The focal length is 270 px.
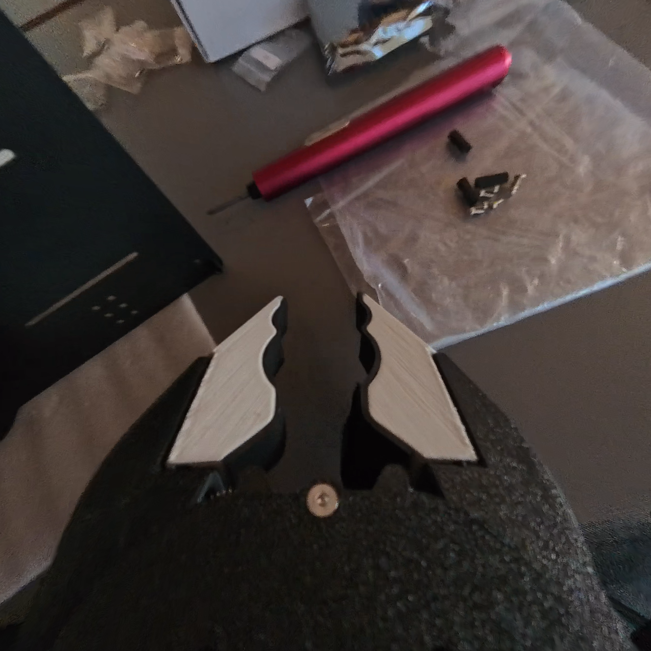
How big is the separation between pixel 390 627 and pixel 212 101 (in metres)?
0.31

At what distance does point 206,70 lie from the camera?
23.7cm

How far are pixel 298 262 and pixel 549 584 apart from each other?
0.16 metres

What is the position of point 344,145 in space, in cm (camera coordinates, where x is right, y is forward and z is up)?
(1.2, 16.7, 11.0)

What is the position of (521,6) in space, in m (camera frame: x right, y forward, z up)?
(0.125, 0.174, 0.203)

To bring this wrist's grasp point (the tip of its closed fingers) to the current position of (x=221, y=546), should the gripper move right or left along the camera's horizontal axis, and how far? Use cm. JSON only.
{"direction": "left", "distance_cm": 1.7}

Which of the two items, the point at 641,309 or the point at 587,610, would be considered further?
the point at 641,309

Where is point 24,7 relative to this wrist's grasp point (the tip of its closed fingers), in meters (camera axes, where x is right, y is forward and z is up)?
(-0.384, 0.197, 0.391)

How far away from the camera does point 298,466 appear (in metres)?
0.14

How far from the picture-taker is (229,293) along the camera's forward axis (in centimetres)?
17.4

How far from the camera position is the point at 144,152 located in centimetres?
22.7

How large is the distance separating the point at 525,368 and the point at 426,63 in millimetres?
208

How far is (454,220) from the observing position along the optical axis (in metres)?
0.15

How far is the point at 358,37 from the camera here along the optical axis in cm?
18.4

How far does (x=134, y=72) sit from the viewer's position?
10.05 inches

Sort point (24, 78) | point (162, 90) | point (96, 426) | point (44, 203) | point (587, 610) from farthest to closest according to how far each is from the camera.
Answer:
point (162, 90)
point (96, 426)
point (44, 203)
point (24, 78)
point (587, 610)

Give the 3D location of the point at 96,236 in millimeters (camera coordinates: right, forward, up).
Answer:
(-111, 133, 43)

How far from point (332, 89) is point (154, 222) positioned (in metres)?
0.16

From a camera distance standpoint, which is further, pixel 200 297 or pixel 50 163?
pixel 200 297

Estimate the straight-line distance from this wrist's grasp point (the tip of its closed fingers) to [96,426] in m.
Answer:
0.16

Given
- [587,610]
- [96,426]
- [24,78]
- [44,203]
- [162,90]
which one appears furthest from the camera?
[162,90]

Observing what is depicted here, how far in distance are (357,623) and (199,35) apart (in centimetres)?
34.0

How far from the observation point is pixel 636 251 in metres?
0.13

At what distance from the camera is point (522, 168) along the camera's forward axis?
6.01 inches

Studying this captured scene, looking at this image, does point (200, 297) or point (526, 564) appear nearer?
point (526, 564)

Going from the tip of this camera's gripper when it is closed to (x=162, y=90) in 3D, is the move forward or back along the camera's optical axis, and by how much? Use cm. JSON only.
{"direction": "forward", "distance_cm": 9.0}

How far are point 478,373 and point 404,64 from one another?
0.699 feet
